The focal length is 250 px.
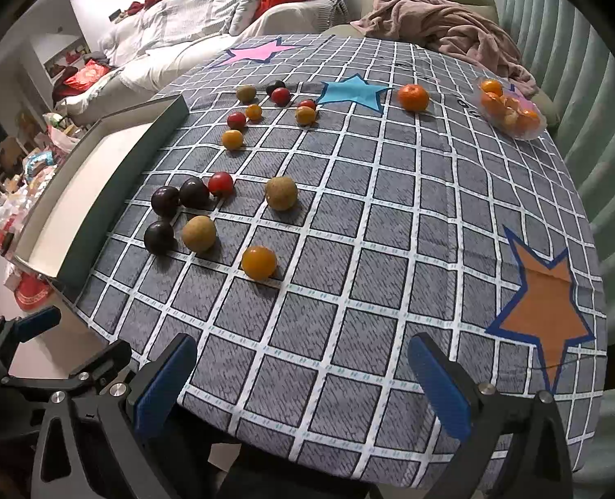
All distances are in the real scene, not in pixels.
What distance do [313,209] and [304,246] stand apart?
0.109 feet

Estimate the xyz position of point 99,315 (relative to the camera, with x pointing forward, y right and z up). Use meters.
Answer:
(0.156, -0.179, -0.054)

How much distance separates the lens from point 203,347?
14.4cm

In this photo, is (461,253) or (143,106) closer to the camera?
(461,253)

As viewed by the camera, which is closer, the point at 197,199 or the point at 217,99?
the point at 197,199

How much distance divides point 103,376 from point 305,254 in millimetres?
155

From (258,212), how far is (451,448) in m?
0.217

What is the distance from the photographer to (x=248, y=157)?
9.05 inches

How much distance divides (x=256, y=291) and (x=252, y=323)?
0.073 feet

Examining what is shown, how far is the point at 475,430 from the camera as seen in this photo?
0.045 metres

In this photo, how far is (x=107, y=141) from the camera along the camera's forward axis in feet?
0.986

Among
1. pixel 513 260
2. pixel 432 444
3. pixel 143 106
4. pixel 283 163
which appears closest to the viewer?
pixel 432 444

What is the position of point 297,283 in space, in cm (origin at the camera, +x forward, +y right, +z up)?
(16.3, -0.7, -2.3)

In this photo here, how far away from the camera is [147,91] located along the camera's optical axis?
1104 millimetres

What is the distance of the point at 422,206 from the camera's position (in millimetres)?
186

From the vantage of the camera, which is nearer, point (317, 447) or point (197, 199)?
point (317, 447)

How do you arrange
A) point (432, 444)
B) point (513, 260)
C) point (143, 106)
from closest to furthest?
point (432, 444), point (513, 260), point (143, 106)

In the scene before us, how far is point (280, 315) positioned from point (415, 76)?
0.421 m

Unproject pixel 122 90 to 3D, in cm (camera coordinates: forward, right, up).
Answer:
(111.8, -126.7, 114.0)

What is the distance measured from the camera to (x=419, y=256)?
16.5cm

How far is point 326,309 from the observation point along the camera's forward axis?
154 mm

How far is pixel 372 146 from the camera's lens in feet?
0.742

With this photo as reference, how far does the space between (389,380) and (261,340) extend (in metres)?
0.082
